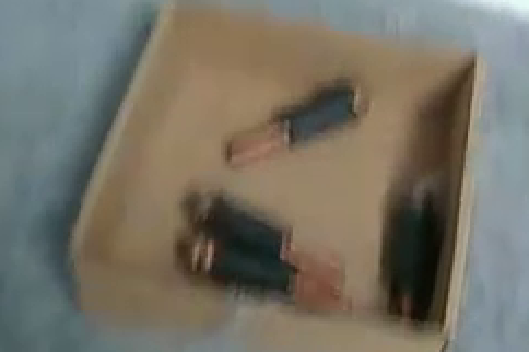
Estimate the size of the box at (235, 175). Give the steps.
Actual span ≈ 15.7 cm
Edge pixels: (101, 147), (471, 225)
Span in pixels = √((471 − 101)² + (225 − 147)²) = 378 px
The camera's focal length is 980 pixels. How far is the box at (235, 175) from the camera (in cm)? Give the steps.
Distance from the camera = focal length × actual span ÷ span in pixels = 980 × 15.7 ÷ 378 = 40.7 cm
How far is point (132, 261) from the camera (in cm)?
42.8
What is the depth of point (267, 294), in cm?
41.6
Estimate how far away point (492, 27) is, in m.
0.524
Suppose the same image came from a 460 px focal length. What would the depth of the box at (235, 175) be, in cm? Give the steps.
Distance from the camera = focal length × actual span ÷ span in pixels = 460 × 15.7 ÷ 378 = 19.1 cm
